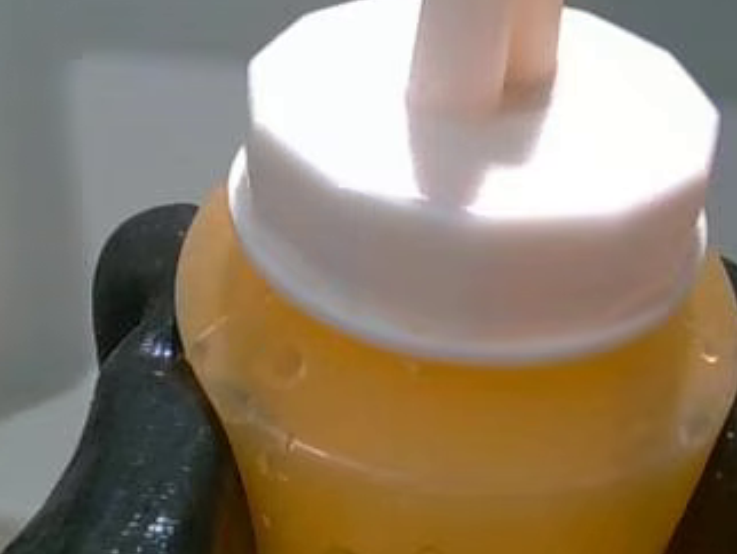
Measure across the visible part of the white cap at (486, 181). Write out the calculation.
True size: about 3.2 cm
Endpoints: (239, 156), (703, 204)
Size in the image = sqrt((703 - 239)^2 + (204 - 156)^2) = 466 px
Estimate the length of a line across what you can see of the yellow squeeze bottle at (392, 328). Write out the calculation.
True size: about 4.1 cm
Endpoints: (189, 351), (728, 291)
Size in the image = sqrt((728 - 189)^2 + (351 - 291)^2) = 542 px
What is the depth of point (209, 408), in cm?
6.8
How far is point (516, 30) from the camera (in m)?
0.062
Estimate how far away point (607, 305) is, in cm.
6.1
